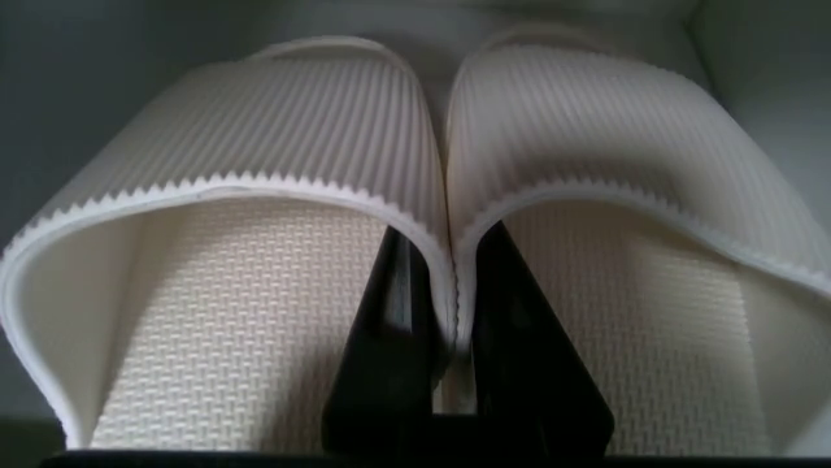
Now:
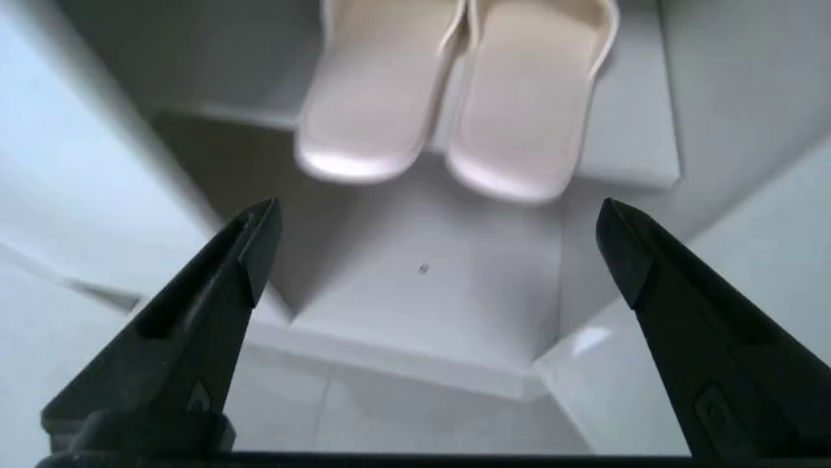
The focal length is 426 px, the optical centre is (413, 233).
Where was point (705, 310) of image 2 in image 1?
on the gripper
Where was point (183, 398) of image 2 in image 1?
on the gripper
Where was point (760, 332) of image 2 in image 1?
on the gripper
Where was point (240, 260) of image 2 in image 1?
on the gripper
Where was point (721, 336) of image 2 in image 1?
on the gripper
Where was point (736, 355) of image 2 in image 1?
on the gripper
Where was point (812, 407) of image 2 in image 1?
on the gripper
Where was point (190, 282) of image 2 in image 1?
on the gripper
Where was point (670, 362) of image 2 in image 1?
on the gripper
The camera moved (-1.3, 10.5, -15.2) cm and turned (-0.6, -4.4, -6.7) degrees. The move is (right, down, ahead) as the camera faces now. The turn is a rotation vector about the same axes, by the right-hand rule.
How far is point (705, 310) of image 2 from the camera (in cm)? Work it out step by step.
In image 1: it moves with the camera, so can't triangulate
Depth by eye ≈ 8.2 cm
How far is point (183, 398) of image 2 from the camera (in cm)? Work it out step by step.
In image 1: it moves with the camera, so can't triangulate
Depth by eye ≈ 7.2 cm
